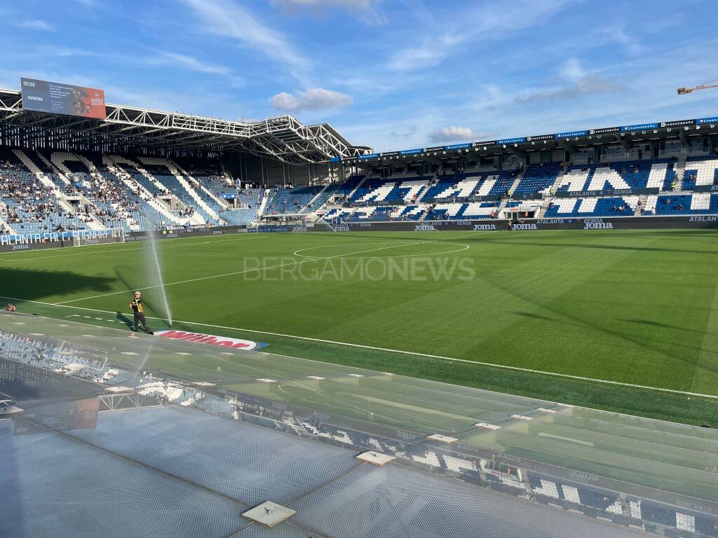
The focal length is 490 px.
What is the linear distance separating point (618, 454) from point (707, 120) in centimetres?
6151

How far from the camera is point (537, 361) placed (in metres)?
10.8

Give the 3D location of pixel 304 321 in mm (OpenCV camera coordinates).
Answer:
(-1689, 1624, 15320)

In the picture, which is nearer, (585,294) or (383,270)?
(585,294)

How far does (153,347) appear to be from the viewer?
28.0 feet

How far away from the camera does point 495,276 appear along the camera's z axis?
72.6 feet

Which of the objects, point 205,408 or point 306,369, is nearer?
point 205,408

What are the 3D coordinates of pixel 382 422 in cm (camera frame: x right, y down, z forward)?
(21, 136, 436)

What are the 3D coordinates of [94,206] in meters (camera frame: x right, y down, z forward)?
(-34.47, -8.17, 64.19)

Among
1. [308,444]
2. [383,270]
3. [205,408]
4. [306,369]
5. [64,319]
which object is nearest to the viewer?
[308,444]

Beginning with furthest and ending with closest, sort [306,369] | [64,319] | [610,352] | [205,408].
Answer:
[64,319] → [610,352] → [306,369] → [205,408]

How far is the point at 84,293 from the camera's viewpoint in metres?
22.0

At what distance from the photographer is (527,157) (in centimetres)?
7012

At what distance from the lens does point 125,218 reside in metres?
65.1

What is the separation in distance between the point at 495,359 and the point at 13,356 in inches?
349

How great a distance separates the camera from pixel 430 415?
17.1 ft

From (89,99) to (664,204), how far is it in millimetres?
62647

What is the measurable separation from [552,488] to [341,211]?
7332 cm

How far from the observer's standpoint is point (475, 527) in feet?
7.55

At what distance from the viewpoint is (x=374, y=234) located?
185ft

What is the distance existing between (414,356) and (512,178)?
6180cm

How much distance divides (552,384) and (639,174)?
59637mm

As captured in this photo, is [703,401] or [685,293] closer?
[703,401]
